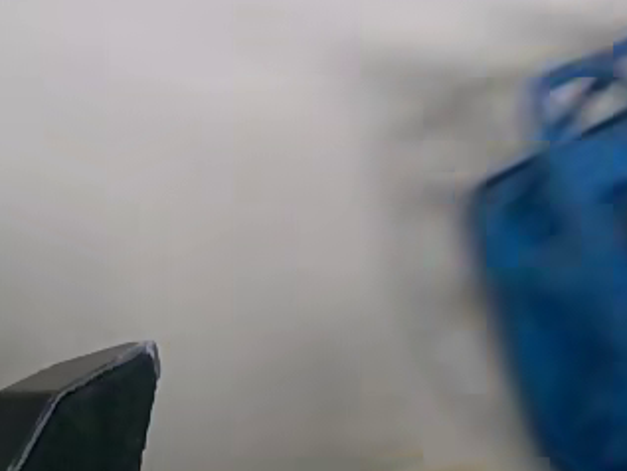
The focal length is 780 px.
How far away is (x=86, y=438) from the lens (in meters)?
0.079

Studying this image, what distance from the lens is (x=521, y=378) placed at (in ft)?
0.635

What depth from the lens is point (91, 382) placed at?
0.082 m

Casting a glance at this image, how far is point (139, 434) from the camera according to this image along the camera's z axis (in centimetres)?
9.5

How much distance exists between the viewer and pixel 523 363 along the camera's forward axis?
0.641 ft

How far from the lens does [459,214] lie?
234 mm
